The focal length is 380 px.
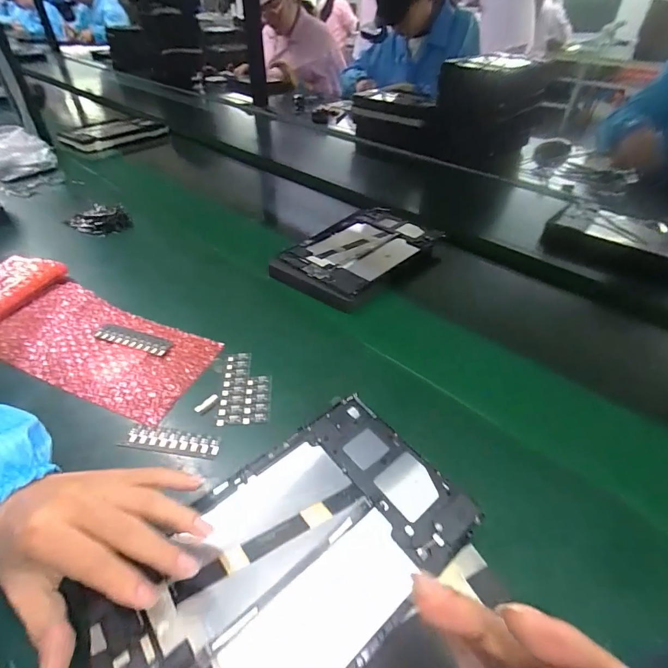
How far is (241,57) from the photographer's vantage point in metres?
1.92

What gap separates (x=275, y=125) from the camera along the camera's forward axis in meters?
1.30

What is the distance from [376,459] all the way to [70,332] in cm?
39.1

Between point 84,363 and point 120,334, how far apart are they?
0.05 meters

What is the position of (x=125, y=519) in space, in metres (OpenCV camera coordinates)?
(-0.130, 0.116, 0.235)

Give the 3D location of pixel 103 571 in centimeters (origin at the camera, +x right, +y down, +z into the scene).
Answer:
(-13.3, 13.7, 21.6)

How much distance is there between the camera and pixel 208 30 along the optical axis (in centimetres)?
215.3

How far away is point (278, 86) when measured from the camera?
163.9 centimetres

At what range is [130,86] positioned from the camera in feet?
5.45

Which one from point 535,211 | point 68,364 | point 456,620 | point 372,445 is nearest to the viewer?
point 456,620

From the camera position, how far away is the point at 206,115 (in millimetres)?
1471

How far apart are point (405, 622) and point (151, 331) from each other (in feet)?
1.27

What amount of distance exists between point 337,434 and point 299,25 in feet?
6.21

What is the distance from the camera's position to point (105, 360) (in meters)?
0.42

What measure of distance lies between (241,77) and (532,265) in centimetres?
169.5

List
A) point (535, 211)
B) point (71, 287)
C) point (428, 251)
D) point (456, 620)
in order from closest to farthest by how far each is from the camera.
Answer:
1. point (456, 620)
2. point (71, 287)
3. point (428, 251)
4. point (535, 211)

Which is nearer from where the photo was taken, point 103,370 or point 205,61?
point 103,370

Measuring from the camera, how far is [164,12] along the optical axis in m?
1.67

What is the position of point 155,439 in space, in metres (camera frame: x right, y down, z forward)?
(-0.166, 0.099, 0.350)

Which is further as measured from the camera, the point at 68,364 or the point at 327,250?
the point at 327,250

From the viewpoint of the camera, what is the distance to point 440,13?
1.20 meters

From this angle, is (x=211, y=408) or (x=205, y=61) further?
(x=205, y=61)

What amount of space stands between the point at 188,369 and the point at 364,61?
1511mm
